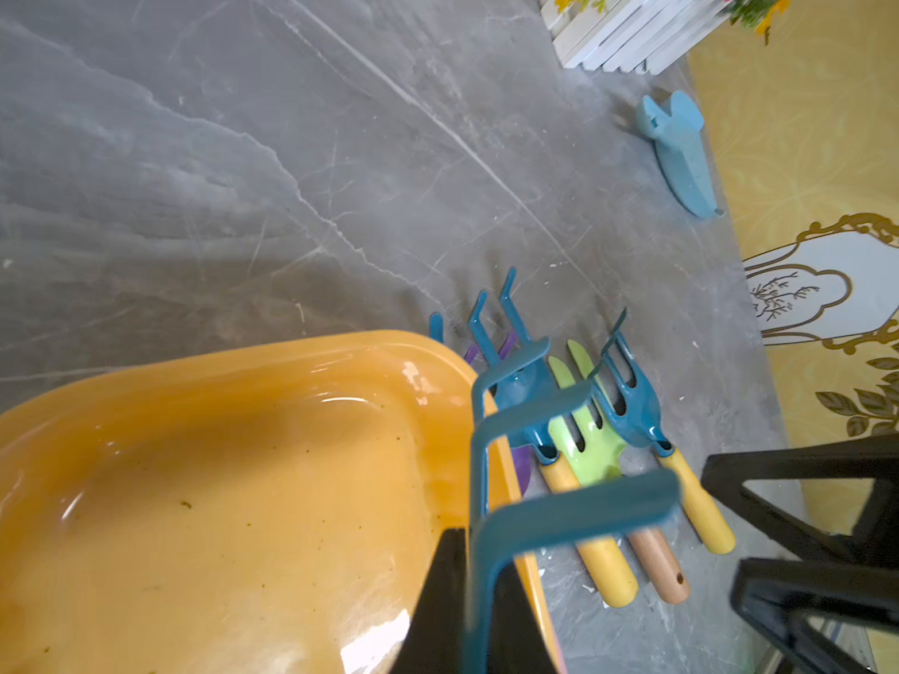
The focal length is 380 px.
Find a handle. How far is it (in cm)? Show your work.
Location: (713, 527)
Endpoints: (669, 454), (726, 553)
Size in pixels = √((726 - 669)² + (553 - 454)²) = 114 px
Actual size ≈ 9.7 cm
Depth = focal length · actual size / size in pixels = 380 · 9.7 / 114 = 32.3 cm
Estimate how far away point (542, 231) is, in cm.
29.9
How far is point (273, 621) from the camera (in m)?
0.156
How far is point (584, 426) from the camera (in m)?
0.277
